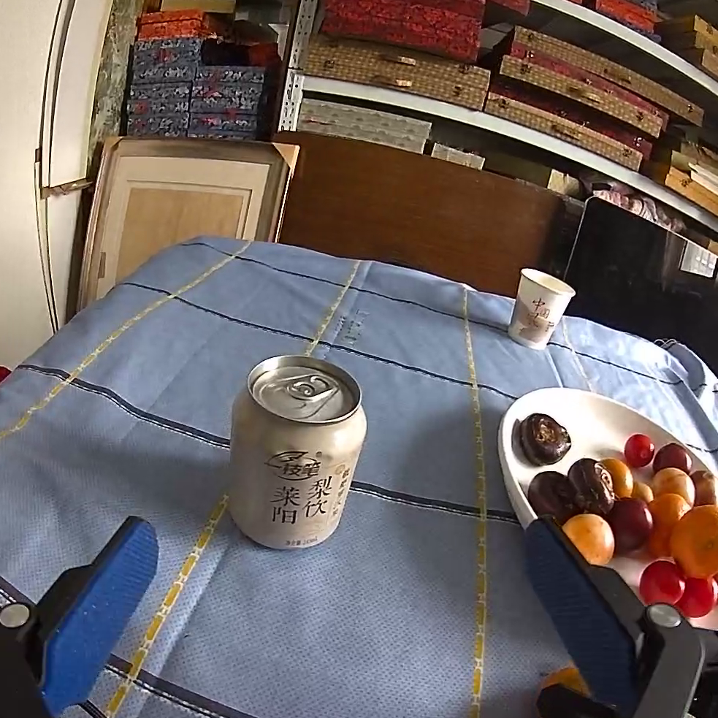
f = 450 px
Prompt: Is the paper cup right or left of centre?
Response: Right

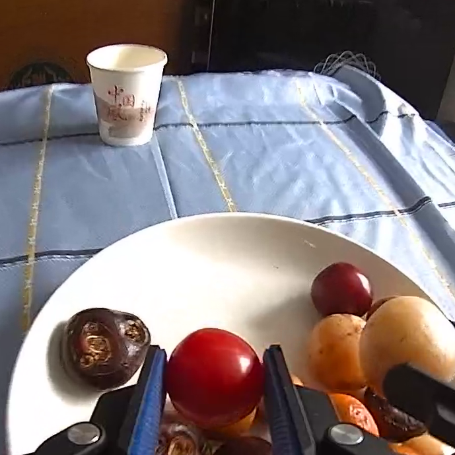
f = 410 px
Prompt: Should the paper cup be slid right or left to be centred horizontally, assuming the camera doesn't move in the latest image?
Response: Right

